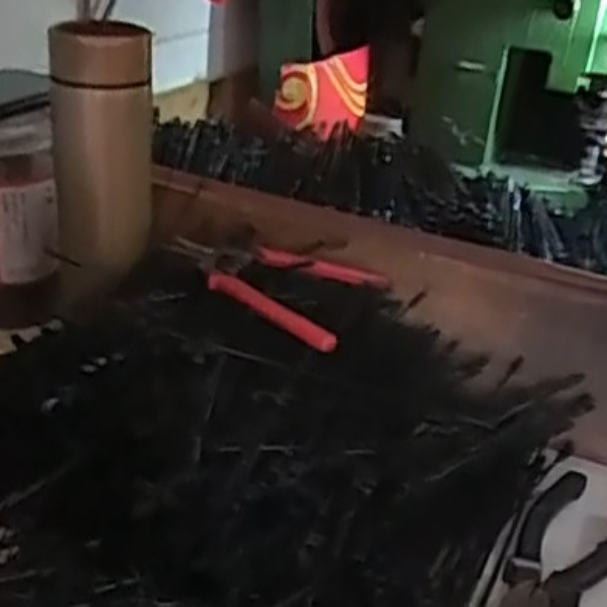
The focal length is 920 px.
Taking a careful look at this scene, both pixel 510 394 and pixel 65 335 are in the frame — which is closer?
pixel 65 335

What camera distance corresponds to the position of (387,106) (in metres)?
1.085

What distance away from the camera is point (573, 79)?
1000 millimetres

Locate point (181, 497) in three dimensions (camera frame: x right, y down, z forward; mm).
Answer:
(-56, 89, 412)

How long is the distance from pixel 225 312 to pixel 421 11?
638 mm

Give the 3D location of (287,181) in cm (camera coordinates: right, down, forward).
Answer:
(-1.6, -11.0, 85.7)

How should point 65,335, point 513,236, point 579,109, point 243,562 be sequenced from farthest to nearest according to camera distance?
point 579,109 > point 513,236 > point 65,335 > point 243,562

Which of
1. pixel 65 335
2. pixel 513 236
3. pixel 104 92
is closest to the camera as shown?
pixel 65 335

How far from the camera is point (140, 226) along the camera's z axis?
0.612 m

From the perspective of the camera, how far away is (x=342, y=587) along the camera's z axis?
1.323ft

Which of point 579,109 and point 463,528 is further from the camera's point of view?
point 579,109

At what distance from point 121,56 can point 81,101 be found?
0.120 ft

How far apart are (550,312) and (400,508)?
168mm

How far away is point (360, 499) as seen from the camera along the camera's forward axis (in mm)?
434

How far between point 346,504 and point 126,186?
27.2 centimetres

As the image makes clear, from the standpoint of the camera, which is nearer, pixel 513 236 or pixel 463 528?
pixel 463 528

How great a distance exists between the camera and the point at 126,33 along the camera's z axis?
1.834ft

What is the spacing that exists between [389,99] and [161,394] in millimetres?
699

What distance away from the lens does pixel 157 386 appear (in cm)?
46.1

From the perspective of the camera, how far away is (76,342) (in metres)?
0.475

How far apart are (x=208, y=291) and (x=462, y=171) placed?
560mm

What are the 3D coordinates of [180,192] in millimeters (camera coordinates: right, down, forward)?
(-86, -76, 647)

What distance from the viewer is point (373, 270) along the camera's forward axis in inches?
23.85
